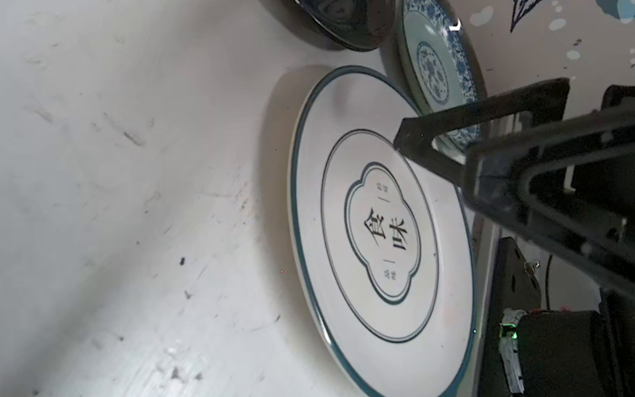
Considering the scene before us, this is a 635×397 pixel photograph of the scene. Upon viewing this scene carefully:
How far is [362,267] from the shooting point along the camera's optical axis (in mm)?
253

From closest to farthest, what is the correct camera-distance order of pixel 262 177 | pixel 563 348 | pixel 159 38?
pixel 159 38
pixel 262 177
pixel 563 348

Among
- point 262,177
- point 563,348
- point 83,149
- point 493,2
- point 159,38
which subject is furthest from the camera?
point 493,2

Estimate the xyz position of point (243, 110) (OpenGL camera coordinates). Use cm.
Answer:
(-3.6, 4.0, -20.9)

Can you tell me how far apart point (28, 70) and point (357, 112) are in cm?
18.2

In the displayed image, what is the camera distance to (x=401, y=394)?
0.768ft

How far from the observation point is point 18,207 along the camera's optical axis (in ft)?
0.422

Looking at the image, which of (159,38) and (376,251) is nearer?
(159,38)

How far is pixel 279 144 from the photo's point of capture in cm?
22.4

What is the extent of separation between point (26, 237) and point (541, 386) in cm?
33.6

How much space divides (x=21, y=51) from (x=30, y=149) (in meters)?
0.031

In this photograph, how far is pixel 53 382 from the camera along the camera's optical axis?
0.419 feet

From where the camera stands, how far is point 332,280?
23.0cm

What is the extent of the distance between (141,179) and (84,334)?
5.3 centimetres

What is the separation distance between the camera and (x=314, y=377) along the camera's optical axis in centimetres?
20.8

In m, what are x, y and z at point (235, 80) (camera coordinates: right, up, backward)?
(-0.040, 0.053, -0.210)

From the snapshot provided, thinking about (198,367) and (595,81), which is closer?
(198,367)

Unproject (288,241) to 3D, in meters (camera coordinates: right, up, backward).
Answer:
(-0.015, -0.019, -0.215)

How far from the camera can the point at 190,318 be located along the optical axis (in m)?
0.166

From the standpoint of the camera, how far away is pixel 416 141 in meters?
0.212

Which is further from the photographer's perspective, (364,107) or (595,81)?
(595,81)

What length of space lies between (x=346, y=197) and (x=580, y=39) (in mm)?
389

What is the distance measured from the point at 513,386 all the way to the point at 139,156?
0.304m
